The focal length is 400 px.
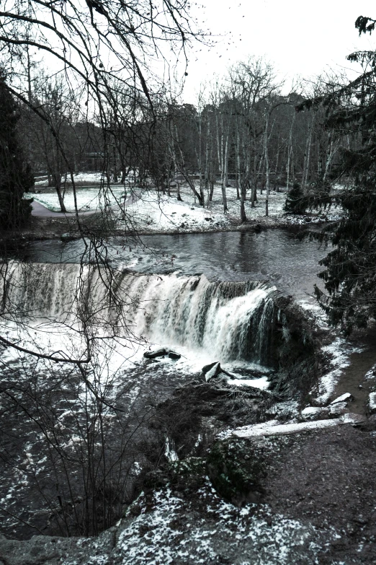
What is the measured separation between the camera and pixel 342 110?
26.3 ft

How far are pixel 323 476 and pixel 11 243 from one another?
455 centimetres

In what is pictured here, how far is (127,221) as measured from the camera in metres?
3.30

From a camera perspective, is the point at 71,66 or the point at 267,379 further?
the point at 267,379

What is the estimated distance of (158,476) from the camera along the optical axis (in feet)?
16.7

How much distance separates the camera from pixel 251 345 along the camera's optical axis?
39.7 ft

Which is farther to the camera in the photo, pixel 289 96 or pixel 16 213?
pixel 289 96

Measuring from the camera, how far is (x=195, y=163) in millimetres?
33344

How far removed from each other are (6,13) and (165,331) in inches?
457

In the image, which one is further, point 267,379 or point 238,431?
point 267,379

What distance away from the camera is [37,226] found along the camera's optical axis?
74.4ft

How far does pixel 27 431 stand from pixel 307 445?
6034 mm

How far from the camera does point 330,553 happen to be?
3801mm

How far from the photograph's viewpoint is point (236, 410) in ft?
30.1

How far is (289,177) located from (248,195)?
7.46 metres

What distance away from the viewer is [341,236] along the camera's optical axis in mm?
8789

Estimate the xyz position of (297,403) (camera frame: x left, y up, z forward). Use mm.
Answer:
(-2353, -2609, 8695)

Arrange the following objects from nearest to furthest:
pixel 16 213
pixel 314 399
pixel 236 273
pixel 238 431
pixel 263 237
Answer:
pixel 16 213 < pixel 238 431 < pixel 314 399 < pixel 236 273 < pixel 263 237

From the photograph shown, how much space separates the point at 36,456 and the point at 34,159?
652cm

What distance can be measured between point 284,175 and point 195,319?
117 feet

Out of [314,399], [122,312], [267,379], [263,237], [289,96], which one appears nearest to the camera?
[122,312]

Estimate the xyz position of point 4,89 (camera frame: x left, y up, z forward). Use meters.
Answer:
(1.65, 1.74, 3.64)

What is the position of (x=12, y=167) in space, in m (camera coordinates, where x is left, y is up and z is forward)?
(1.64, 1.07, 3.78)
